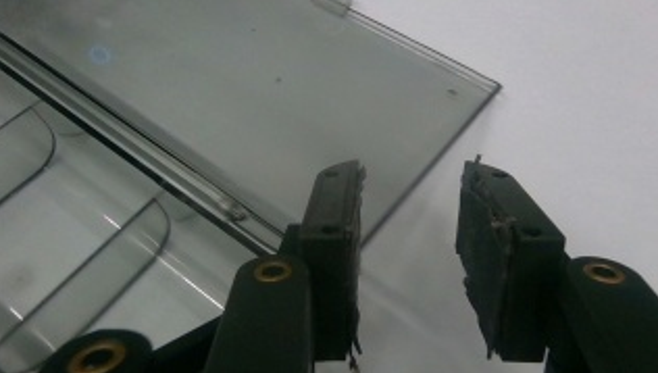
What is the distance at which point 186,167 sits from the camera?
0.121 meters

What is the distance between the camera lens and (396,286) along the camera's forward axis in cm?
15.0

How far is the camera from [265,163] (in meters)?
0.175

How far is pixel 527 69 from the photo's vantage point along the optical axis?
198 mm

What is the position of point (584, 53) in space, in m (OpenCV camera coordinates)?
(0.121, -0.063, 0.203)

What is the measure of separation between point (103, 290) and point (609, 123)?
20.2 centimetres

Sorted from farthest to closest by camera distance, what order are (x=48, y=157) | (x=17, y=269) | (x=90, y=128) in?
1. (x=48, y=157)
2. (x=17, y=269)
3. (x=90, y=128)

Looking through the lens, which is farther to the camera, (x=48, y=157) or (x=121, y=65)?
(x=121, y=65)

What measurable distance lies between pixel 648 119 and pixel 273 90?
16.1cm

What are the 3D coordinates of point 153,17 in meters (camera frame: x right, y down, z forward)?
(-0.081, -0.078, 0.215)

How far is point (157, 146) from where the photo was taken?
0.410ft

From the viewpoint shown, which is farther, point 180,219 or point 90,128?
point 180,219

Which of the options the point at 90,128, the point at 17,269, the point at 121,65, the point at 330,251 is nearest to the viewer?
the point at 330,251

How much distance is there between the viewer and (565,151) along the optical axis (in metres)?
0.176

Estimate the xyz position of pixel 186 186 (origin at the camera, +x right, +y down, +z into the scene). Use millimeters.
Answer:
(-36, 0, 117)

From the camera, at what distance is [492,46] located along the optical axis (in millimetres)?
205

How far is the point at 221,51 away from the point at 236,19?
0.021m

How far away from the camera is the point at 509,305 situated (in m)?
0.073

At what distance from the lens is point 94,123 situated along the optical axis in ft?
0.422

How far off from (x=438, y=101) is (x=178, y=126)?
0.107 meters

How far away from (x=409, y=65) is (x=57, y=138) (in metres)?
0.145

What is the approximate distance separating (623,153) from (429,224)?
90mm
